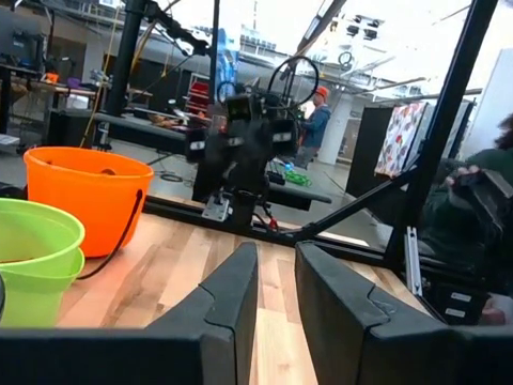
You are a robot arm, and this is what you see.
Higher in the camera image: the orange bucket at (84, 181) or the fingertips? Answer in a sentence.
The orange bucket at (84, 181) is higher in the camera image.

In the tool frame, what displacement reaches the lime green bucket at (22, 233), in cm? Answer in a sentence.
The gripper should go 24.6 centimeters to the left, 10.6 centimeters down and 23.0 centimeters forward.

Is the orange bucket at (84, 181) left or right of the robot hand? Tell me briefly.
My answer: left.

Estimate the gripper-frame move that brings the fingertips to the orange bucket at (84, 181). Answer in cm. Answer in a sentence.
Move the gripper 21.9 centimeters to the left, 7.9 centimeters down and 32.9 centimeters forward.

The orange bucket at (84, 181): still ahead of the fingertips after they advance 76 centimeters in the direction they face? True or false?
False

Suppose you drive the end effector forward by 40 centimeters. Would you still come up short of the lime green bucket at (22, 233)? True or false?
False

